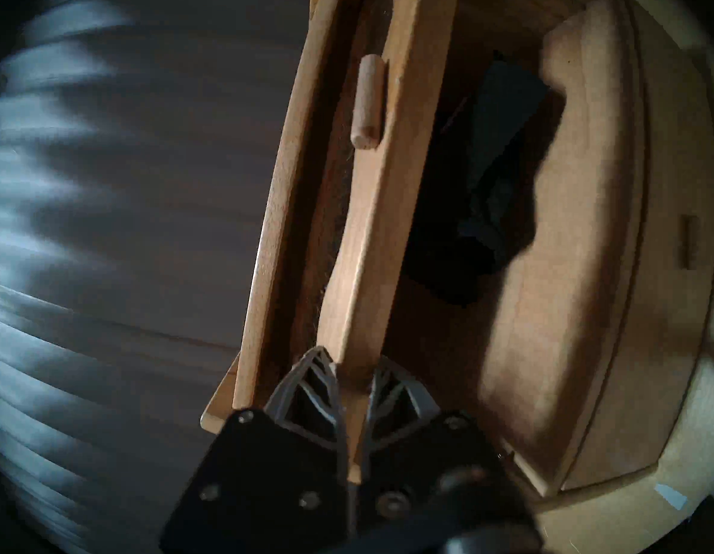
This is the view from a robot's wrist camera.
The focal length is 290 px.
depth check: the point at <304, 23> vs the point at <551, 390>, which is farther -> The point at <304, 23>.
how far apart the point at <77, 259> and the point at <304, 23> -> Approx. 1.14 m.
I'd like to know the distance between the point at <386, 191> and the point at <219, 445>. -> Approx. 0.10 m.
